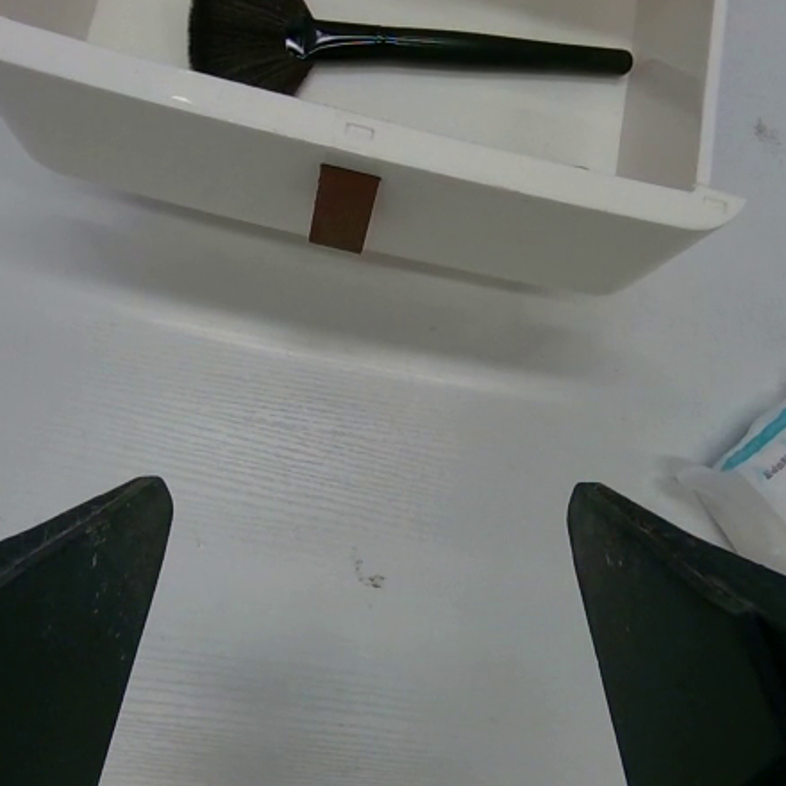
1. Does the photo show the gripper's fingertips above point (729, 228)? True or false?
False.
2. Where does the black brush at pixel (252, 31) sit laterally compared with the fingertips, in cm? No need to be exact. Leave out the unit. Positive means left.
5
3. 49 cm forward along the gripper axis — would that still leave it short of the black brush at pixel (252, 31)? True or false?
False.
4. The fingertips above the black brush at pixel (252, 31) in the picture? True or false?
False.
